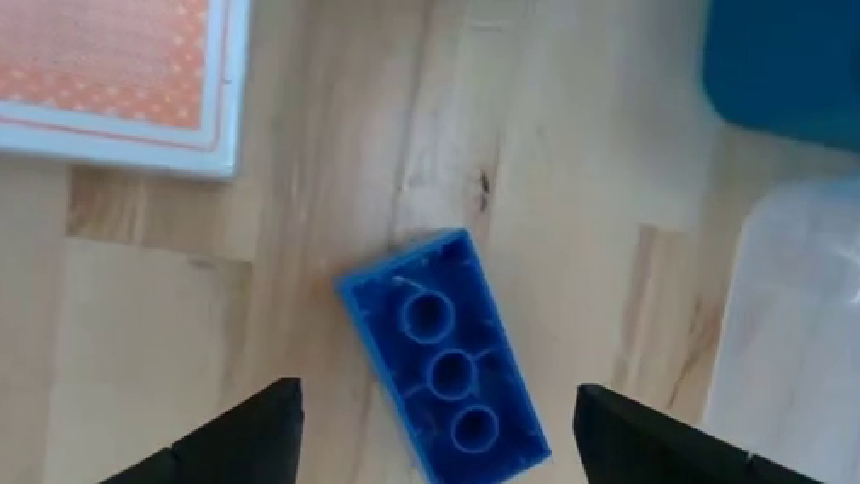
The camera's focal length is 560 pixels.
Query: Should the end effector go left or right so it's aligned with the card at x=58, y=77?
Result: left
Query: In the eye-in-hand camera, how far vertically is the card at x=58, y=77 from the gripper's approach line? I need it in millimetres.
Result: up 60 mm
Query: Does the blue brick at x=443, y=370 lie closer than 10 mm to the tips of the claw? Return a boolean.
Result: false
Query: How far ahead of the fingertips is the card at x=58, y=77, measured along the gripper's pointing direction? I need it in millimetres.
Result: about 23 mm
